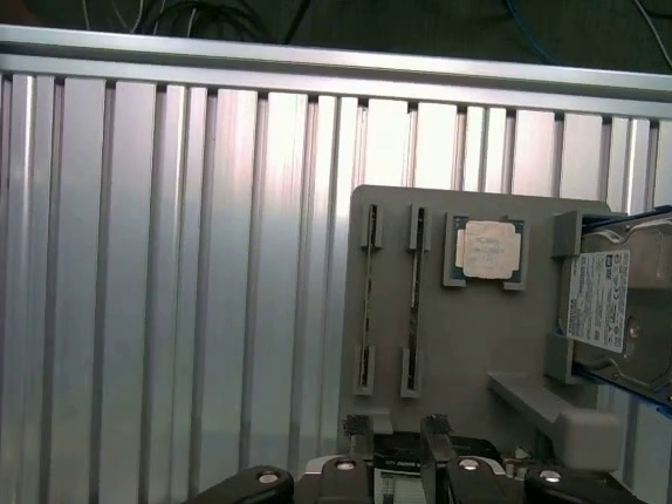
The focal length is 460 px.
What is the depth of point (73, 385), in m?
0.36
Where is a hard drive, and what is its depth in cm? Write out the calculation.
Location: (644, 315)
Opposite edges: (646, 215), (646, 399)
Span in the image = 399 − 215 = 184 px
True span ≈ 10.4 cm
Distance from the camera = focal length × true span ÷ span in the image = 460 × 10.4 ÷ 184 = 26.0 cm
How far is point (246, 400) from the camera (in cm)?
37.0
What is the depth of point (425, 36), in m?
1.19
